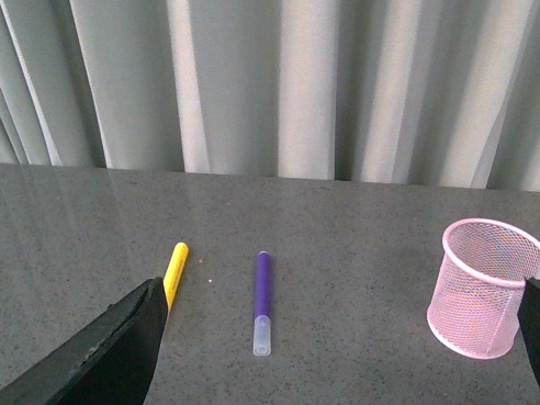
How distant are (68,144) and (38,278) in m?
0.276

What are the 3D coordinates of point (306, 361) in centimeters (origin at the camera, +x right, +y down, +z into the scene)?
(3.2, 13.9, 38.1)

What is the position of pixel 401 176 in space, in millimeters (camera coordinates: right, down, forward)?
(202, -41, 664)

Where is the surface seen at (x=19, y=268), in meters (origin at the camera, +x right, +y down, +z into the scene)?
(-0.275, 0.072, 0.497)

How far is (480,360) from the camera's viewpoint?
377mm

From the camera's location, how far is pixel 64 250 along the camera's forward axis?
52.2 centimetres

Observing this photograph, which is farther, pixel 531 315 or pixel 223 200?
pixel 223 200

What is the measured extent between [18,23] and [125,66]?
5.22 inches

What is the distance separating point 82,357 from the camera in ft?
0.242

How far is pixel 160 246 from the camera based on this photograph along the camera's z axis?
52.7cm

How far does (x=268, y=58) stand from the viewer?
0.613m

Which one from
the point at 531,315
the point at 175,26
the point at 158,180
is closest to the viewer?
the point at 531,315

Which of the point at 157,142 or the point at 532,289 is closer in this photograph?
the point at 532,289

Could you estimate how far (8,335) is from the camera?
414mm

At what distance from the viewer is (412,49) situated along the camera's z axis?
1.797 feet

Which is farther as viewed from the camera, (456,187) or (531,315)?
(456,187)

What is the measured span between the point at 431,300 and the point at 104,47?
511mm

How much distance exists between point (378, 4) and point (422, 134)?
0.648 ft

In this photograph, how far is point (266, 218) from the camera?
0.579 meters

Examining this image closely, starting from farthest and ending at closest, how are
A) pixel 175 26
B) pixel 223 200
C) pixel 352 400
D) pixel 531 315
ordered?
1. pixel 223 200
2. pixel 175 26
3. pixel 352 400
4. pixel 531 315

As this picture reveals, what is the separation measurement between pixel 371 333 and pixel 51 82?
1.791 feet

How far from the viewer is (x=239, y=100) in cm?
63.0

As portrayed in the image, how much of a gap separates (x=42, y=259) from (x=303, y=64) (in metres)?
0.396
